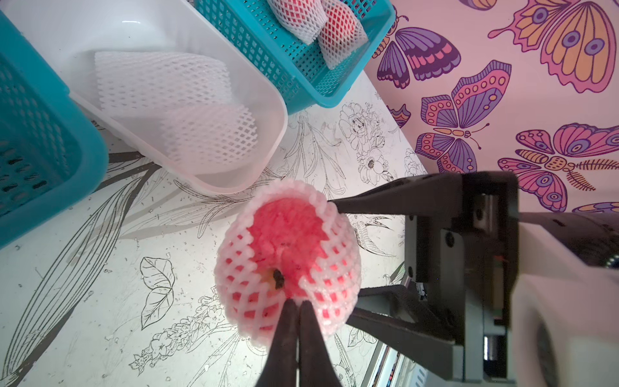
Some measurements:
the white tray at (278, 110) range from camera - 12 inches
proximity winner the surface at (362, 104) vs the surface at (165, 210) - the surface at (165, 210)
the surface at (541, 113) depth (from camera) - 17 inches
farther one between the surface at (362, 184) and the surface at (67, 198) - the surface at (362, 184)
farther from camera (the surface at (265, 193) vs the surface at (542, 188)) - the surface at (542, 188)
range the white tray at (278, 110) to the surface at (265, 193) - 8 inches
